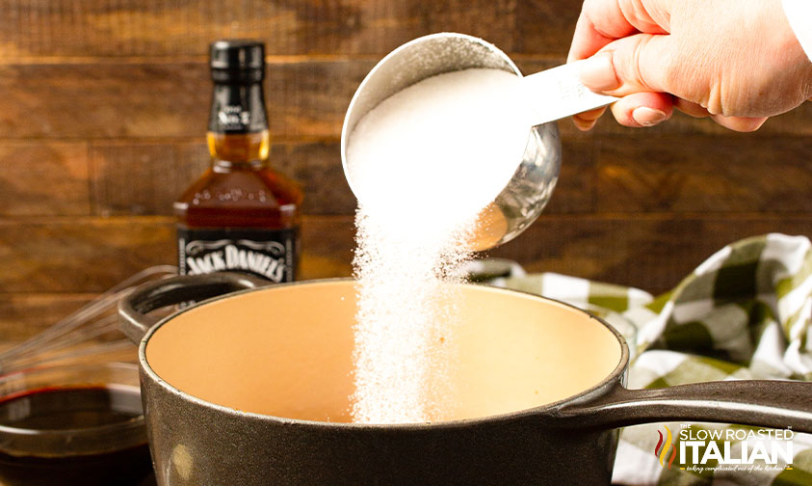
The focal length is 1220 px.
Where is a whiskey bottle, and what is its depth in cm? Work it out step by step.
Location: (240, 180)
Opposite edges: (234, 40), (242, 271)
Span in pixels = sqrt((242 - 234)^2 + (271 - 40)^2) = 231 px
True span: about 13.4 cm
Depth = focal length * true span / span in pixels = 1220 * 13.4 / 231 = 70.8 cm
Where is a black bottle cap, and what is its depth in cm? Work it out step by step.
Location: (237, 61)
Opposite edges: (210, 61), (264, 62)
Span in pixels = sqrt((264 - 210)^2 + (62 - 61)^2) = 54 px
True span: about 3.0 cm
Depth = focal length * true span / span in pixels = 1220 * 3.0 / 54 = 67.8 cm
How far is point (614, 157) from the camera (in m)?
0.886
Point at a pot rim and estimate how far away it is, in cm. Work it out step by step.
Location: (438, 424)
Opposite edges: (142, 370), (619, 378)
Span in pixels = sqrt((619 - 142)^2 + (378 - 370)^2) = 477 px
True span: about 17.3 cm
Depth = focal length * true span / span in pixels = 1220 * 17.3 / 477 = 44.2 cm
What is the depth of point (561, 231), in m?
0.902
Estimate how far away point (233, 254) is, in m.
0.702
